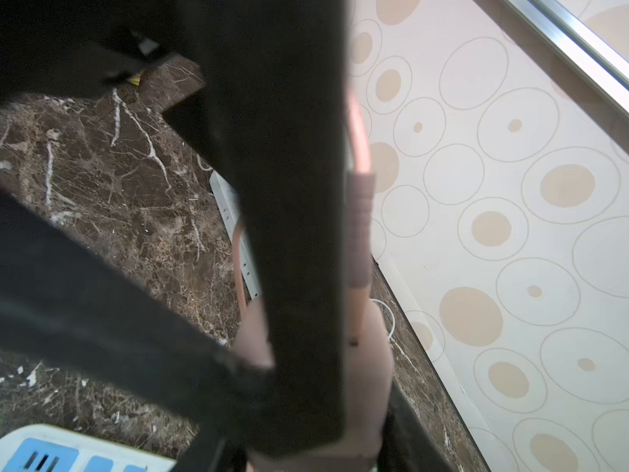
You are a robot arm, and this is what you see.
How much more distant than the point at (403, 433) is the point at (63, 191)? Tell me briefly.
by 21.7 centimetres
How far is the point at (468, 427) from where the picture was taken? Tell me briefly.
It's roughly 51.4 centimetres from the lens.
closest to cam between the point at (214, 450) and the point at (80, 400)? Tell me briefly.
The point at (214, 450) is nearer the lens.
